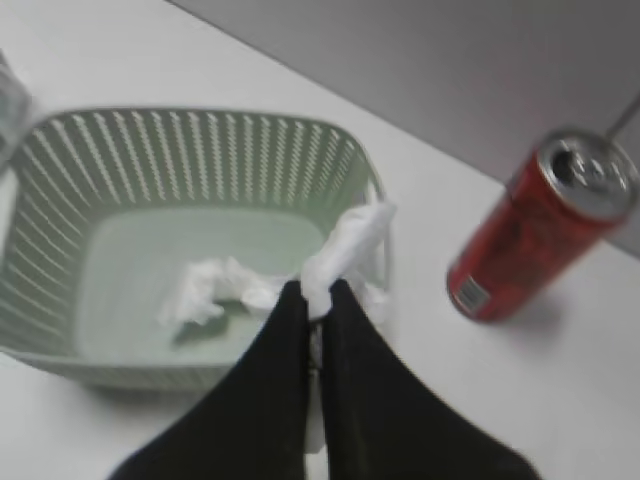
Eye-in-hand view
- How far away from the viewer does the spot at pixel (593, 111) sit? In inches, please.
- 15.1 inches
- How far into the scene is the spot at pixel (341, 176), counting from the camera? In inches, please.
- 14.0 inches
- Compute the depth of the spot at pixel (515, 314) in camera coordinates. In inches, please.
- 14.2 inches
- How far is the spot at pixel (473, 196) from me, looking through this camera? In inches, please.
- 16.4 inches
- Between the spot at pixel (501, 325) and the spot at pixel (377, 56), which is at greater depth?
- the spot at pixel (377, 56)
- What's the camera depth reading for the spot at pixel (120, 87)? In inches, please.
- 17.6 inches
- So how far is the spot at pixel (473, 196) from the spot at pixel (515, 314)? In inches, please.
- 4.2 inches
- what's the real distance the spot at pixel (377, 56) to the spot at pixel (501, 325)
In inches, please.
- 10.5 inches
